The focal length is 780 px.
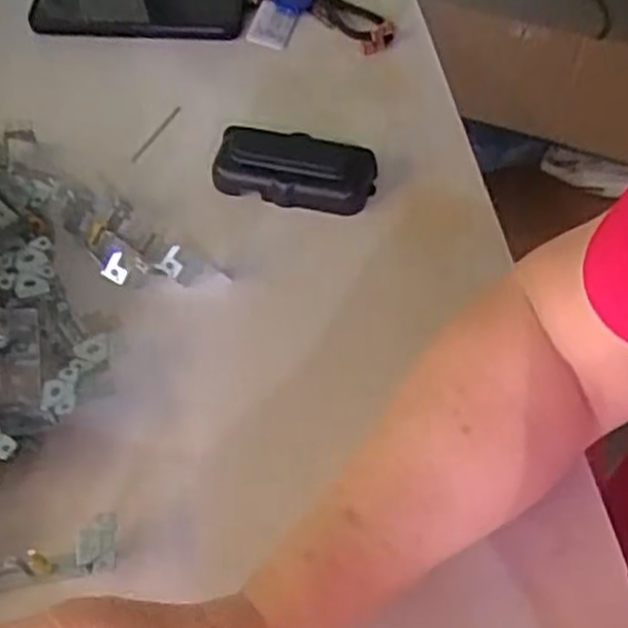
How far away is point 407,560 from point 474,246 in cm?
24.7

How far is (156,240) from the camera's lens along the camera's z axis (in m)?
0.51

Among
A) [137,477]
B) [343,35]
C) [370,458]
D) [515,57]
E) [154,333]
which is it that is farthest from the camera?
[515,57]

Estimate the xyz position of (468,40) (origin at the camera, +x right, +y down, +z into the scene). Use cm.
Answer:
(24.0, -41.5, 125.9)

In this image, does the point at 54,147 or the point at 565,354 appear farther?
the point at 54,147

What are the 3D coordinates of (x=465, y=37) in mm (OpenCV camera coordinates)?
(236, -420, 1260)

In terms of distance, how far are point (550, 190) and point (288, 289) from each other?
2.392ft

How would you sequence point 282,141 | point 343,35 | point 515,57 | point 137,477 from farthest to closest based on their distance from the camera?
point 515,57 > point 343,35 > point 282,141 > point 137,477

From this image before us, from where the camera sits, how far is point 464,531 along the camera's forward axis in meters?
0.36

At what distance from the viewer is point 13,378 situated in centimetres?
46.9

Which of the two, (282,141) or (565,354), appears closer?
(565,354)

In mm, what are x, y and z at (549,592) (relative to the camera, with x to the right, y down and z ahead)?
(121, 143, 379)

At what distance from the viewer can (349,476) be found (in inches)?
13.71

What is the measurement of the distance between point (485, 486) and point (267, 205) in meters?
0.27

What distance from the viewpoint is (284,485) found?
1.367 feet

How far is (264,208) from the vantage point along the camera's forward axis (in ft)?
1.78

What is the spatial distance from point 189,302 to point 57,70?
0.895ft

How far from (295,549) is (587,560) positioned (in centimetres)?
16.4

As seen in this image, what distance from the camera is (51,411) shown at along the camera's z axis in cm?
42.3

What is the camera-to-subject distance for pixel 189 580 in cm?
38.7

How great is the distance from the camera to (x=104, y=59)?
65.8 cm

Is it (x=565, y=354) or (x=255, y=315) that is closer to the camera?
(x=565, y=354)

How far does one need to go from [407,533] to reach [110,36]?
0.49m
